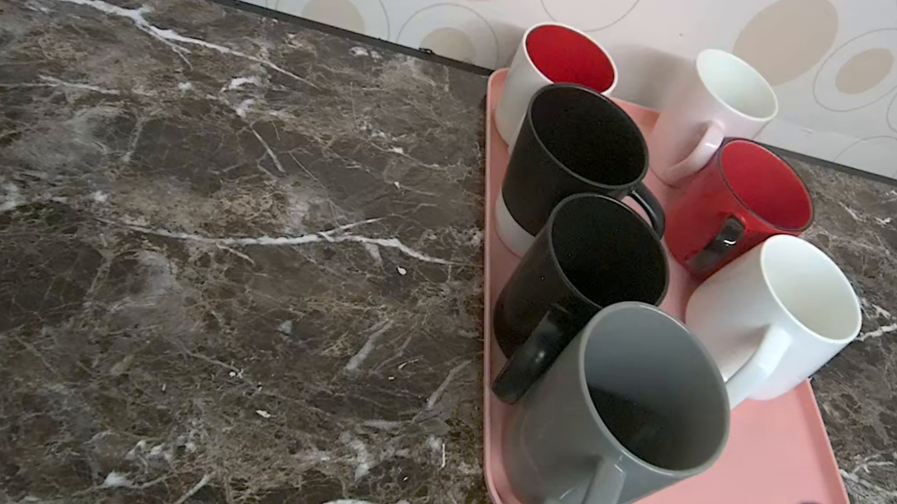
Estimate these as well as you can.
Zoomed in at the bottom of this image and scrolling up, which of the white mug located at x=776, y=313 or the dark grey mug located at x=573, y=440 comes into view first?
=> the dark grey mug
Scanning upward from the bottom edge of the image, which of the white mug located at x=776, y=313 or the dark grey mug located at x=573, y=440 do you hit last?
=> the white mug
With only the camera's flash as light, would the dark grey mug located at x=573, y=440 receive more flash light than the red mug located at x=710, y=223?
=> yes
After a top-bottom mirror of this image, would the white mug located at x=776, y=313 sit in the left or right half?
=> right
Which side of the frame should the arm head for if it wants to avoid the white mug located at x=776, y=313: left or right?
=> left
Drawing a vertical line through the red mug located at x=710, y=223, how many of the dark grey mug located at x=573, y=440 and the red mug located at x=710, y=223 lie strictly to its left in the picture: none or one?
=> one
